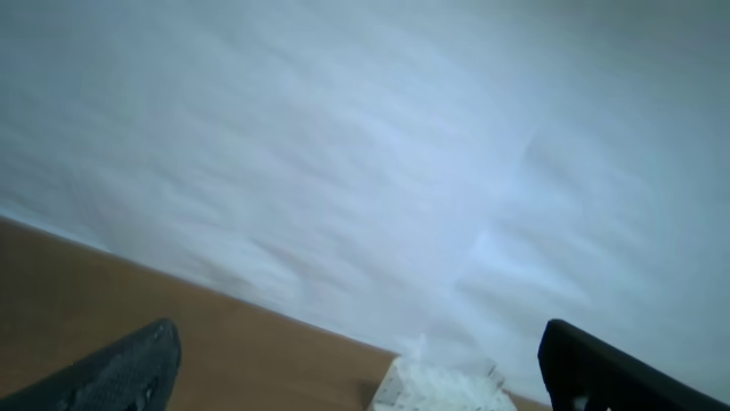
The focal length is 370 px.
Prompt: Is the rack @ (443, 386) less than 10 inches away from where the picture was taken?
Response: nope

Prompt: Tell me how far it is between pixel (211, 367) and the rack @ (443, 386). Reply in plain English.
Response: Close to 12.0 inches.

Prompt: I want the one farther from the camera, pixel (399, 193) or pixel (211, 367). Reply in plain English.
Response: The more distant is pixel (399, 193).

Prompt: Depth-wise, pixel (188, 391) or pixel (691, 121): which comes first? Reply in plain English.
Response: That would be pixel (188, 391).

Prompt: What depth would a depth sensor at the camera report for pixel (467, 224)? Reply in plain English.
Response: 25.4 inches or so.

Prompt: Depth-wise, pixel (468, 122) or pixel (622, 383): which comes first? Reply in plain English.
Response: Pixel (622, 383) is closer to the camera.

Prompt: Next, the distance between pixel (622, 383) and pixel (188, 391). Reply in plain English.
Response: It's about 18.5 inches.

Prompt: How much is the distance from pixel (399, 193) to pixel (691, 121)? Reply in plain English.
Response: Around 20.5 inches.

